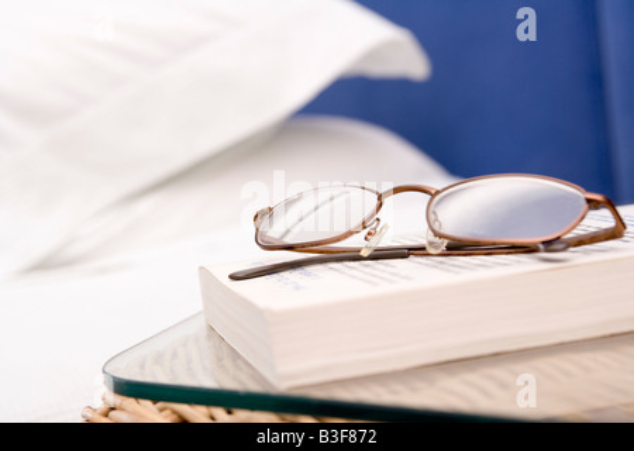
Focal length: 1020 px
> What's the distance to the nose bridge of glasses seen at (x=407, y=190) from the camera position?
It's about 37.2cm away.
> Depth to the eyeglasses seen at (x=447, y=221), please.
About 34.0cm from the camera.
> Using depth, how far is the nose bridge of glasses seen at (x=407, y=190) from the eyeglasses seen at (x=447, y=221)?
Straight line: 3.5cm.
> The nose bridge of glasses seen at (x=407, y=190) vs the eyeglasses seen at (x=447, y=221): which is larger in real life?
That would be the eyeglasses.
